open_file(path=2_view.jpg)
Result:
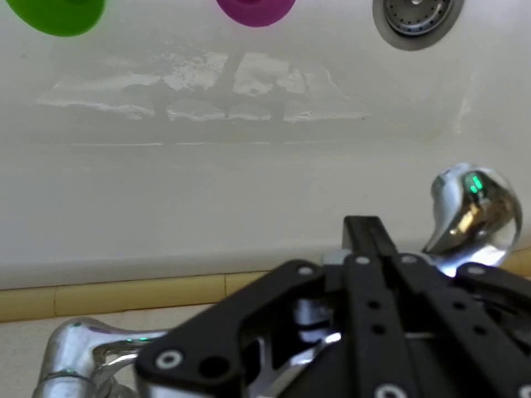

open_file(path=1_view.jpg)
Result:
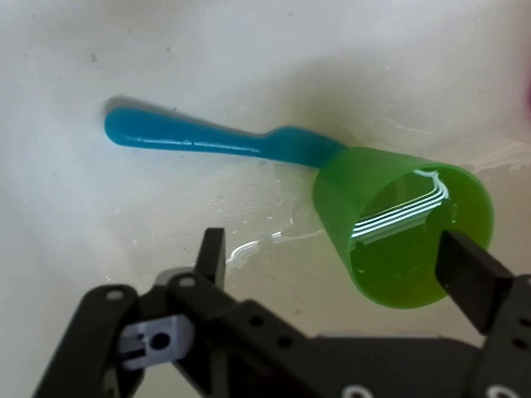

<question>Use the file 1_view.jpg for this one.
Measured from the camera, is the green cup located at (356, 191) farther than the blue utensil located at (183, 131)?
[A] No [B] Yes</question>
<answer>A</answer>
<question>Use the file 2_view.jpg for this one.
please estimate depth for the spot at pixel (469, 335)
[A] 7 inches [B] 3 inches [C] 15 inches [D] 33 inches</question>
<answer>B</answer>
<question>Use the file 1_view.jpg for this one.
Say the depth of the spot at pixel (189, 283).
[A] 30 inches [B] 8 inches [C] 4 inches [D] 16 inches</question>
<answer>C</answer>
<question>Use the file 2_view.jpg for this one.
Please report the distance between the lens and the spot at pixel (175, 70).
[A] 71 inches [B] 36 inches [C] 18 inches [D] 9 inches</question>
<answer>C</answer>
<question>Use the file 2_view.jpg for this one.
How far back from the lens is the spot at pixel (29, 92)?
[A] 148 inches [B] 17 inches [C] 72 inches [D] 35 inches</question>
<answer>B</answer>
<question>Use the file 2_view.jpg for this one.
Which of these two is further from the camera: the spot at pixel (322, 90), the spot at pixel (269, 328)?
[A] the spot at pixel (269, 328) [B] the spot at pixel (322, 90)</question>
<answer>B</answer>
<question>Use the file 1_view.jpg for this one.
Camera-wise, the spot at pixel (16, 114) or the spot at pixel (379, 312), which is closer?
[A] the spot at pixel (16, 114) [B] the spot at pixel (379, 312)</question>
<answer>A</answer>
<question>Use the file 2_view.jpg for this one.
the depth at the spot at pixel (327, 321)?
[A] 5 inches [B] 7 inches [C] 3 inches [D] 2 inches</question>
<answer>A</answer>
